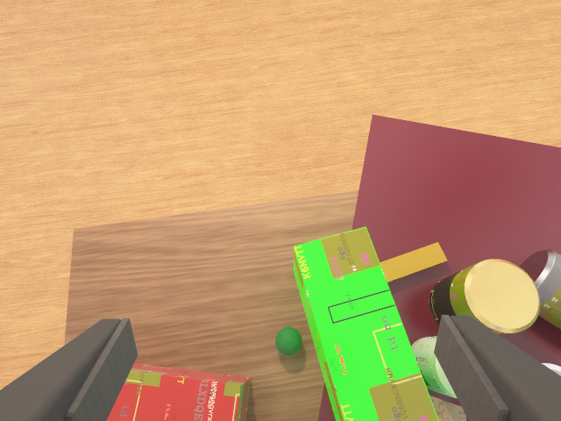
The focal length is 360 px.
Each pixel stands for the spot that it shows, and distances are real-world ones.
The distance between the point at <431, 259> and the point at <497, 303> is 11.6 cm.
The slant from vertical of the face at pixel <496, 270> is 90°.
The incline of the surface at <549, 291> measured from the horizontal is 37°.
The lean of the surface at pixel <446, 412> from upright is 90°.
